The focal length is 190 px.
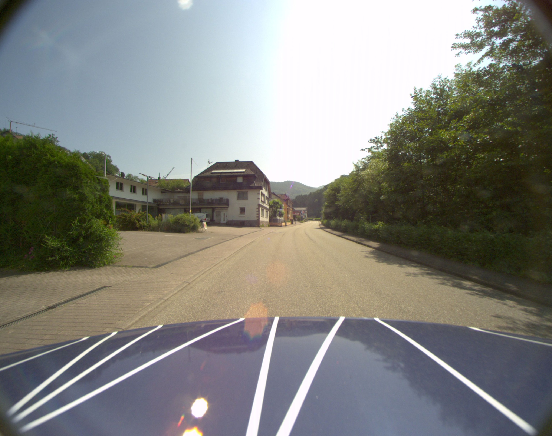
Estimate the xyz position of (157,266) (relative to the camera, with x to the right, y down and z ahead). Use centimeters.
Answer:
(-410, 157, 663)

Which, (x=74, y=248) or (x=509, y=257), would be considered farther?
(x=74, y=248)

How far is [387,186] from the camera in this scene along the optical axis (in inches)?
542

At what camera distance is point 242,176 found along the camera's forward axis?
111 feet

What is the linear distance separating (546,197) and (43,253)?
14.0 m

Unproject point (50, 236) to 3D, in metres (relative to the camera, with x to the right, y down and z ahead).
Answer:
(-6.40, 0.47, 5.48)

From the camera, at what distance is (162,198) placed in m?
32.9

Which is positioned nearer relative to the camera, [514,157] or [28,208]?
[28,208]

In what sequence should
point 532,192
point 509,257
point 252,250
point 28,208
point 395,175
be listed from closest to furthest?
point 509,257 < point 28,208 < point 532,192 < point 252,250 < point 395,175

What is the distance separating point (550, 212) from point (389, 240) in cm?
565

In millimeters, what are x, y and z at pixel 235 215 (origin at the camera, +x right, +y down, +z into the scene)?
(-7123, -810, 33394)

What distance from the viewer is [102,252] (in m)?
5.93

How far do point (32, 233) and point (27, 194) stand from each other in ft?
3.64

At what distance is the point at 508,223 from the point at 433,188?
5929mm

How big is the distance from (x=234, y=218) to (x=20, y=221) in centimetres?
2785

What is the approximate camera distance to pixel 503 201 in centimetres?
742

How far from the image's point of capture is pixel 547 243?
460 centimetres

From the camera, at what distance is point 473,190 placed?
25.6 feet

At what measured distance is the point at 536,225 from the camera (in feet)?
19.3

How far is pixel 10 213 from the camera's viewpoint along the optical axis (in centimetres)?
548

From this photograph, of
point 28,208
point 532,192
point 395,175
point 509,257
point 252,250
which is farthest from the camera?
point 395,175

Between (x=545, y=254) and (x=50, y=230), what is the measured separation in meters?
12.6

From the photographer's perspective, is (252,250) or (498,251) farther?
(252,250)
